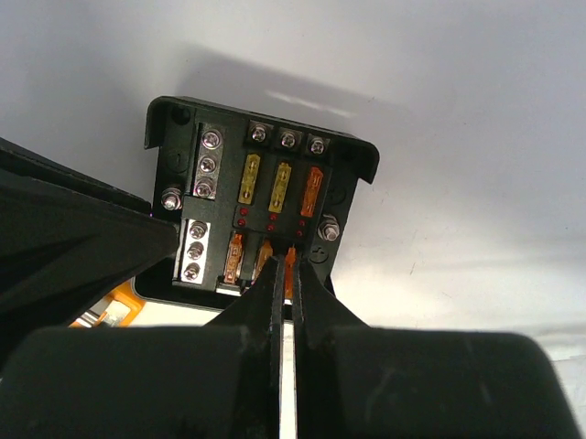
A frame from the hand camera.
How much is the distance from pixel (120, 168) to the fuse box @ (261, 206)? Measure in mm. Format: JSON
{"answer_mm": 69}
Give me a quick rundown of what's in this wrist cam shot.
A black fuse box with screw terminals and two rows of coloured blade fuses sits on a pale, shiny surface. Black gripper fingers reach in from the bottom, with their tips at the lower row of fuses. Another large dark shape comes in from the left, with part of an orange object below it.
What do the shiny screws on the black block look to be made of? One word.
Metal
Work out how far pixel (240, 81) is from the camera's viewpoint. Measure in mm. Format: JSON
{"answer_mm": 154}
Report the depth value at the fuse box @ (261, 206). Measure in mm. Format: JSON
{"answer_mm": 148}
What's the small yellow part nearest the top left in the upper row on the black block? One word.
Fuse
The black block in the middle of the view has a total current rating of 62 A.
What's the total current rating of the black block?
The black block is rated for 62 A in total.
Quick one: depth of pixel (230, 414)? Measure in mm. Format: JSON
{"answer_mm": 33}
